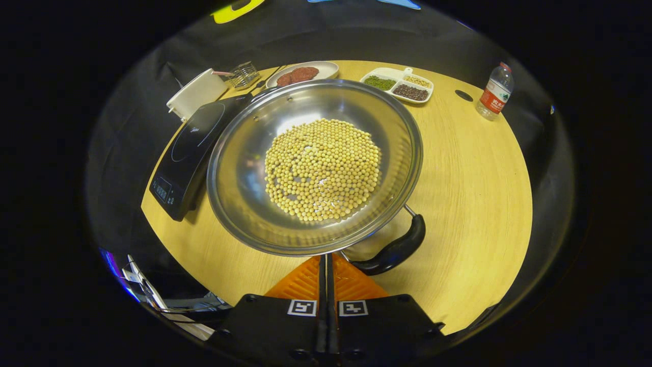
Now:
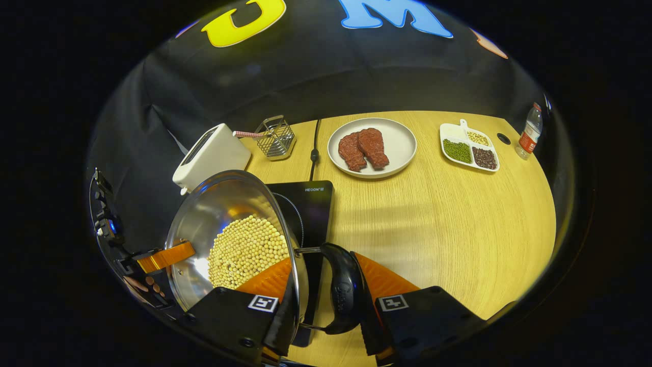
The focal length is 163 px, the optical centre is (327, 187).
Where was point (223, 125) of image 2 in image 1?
[210, 69]
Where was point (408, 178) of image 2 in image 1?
hidden
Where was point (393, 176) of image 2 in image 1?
hidden
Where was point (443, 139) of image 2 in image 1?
[370, 75]
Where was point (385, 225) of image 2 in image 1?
hidden
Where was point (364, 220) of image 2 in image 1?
hidden
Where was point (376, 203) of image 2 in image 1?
hidden
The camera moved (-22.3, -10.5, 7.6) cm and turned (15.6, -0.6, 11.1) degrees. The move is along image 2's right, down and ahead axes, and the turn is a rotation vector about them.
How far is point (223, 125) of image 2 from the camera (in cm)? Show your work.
In image 1: (210, 69)
Lens distortion: too large to triangulate
Depth ~ 36.4 cm
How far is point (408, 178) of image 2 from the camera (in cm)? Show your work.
In image 1: hidden, so can't triangulate
Depth ~ 29.9 cm
